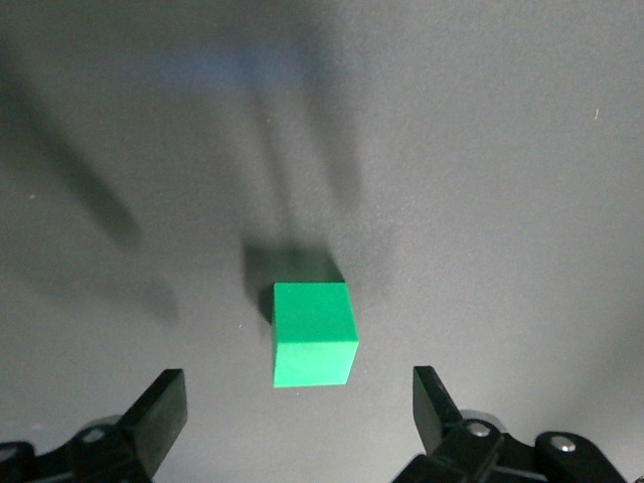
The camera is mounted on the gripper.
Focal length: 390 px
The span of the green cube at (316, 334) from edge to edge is 3.4 centimetres.
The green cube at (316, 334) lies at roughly 16.5 centimetres from the camera.
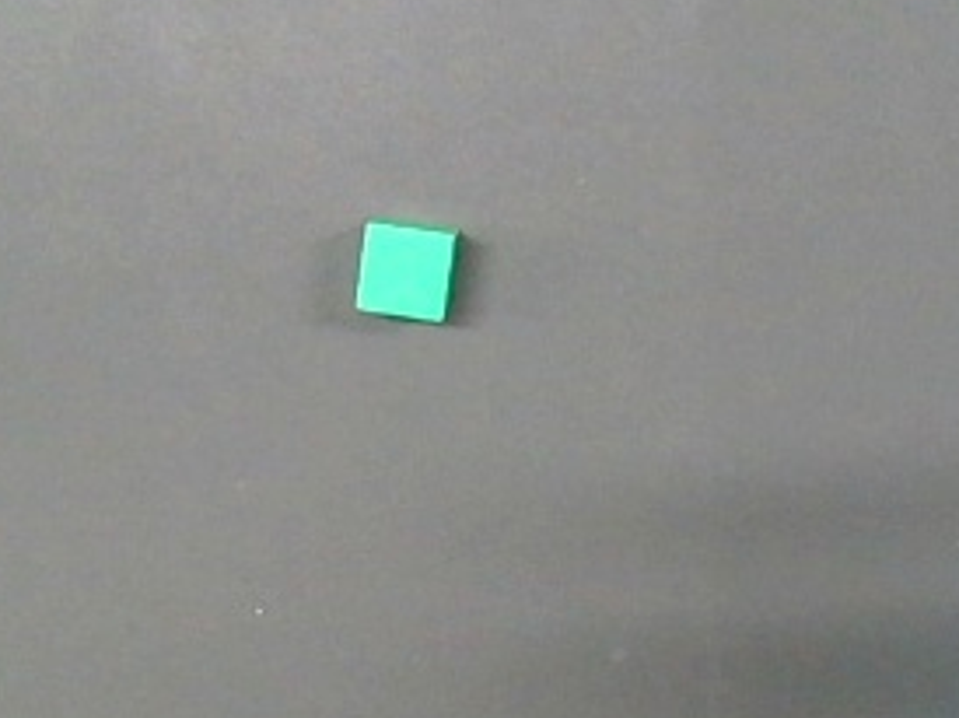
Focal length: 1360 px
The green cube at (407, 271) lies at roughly 56.1 centimetres from the camera.
